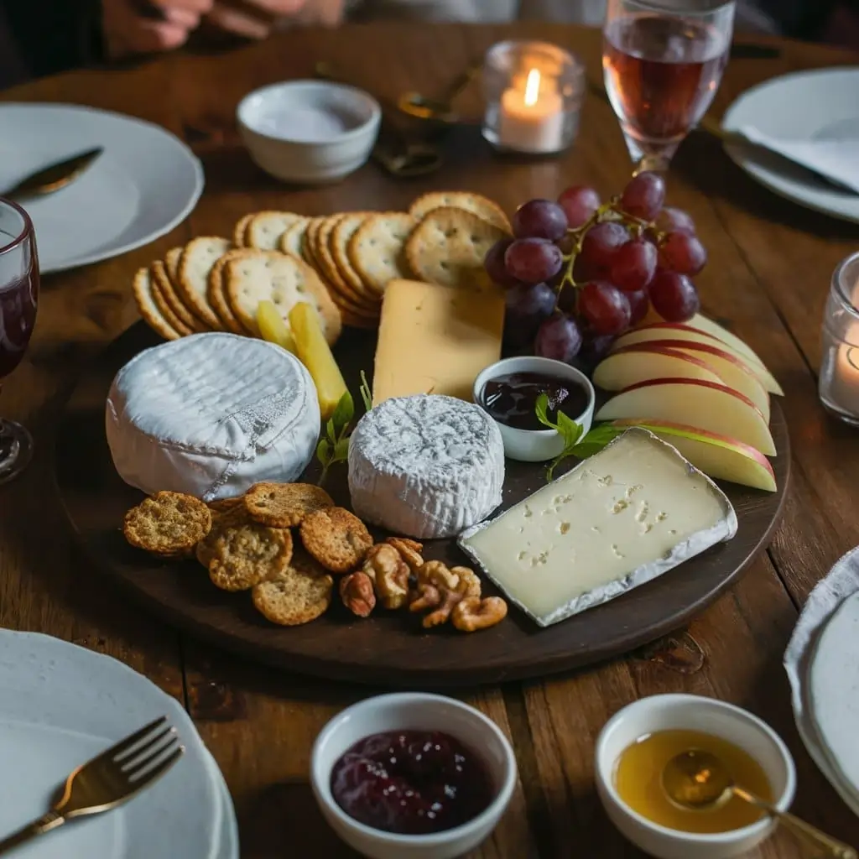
Along the depth axis, the yellow cheddar block at 434,338 lies beyond the soft cheese wedge at 603,528 by 13.4 cm.
From the look of it, the small round cheese at 212,416 is 84.5 cm from the camera.
Ranking the bunch of red grapes and the small white bowl at 309,129 by depth, the farther comes out as the small white bowl.
